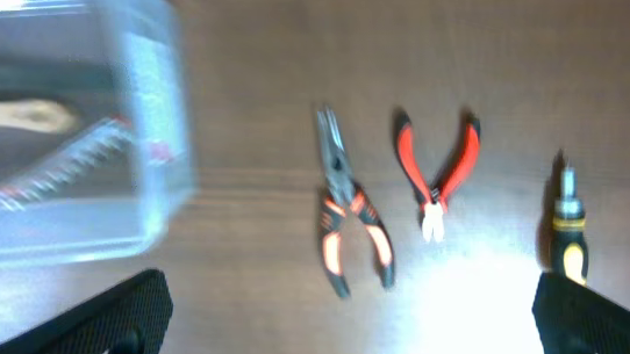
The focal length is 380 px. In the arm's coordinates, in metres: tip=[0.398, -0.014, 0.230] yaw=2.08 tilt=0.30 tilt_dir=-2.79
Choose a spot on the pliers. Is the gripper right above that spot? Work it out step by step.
Pliers: pixel (345, 197)
Going straight down, the gripper lands at: (339, 156)
Gap right in the image: about 0.005 m
Gap up in the image: about -0.037 m
Image right, in the arm's axes = (cos(yaw), sin(yaw)) = (cos(2.08), sin(2.08)) = (-0.487, 0.873)
Image up, in the arm's axes = (-sin(yaw), cos(yaw)) = (-0.873, -0.487)
Move = gap right * image right + gap up * image up = 0.005 * (-0.487, 0.873) + (-0.037) * (-0.873, -0.487) = (0.030, 0.022) m
New position = tip + move = (0.398, -0.014) + (0.030, 0.022) = (0.428, 0.008) m
Distance to move = sqrt(0.030^2 + 0.022^2) = 0.037 m
Lined up (within 0.02 m)? 0.037 >= 0.02, so no
